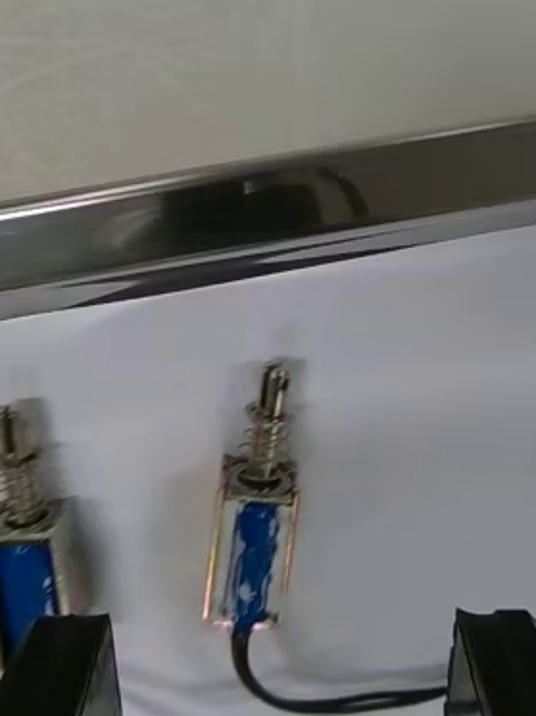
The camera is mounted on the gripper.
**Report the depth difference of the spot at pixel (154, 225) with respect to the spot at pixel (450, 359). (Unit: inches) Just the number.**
-1.7

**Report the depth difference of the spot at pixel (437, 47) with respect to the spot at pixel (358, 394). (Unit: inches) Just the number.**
-0.8

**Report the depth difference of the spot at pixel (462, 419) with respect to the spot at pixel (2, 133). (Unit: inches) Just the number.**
1.0

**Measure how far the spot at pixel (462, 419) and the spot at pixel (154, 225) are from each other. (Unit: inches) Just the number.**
3.2

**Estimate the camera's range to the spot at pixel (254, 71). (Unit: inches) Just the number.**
5.2

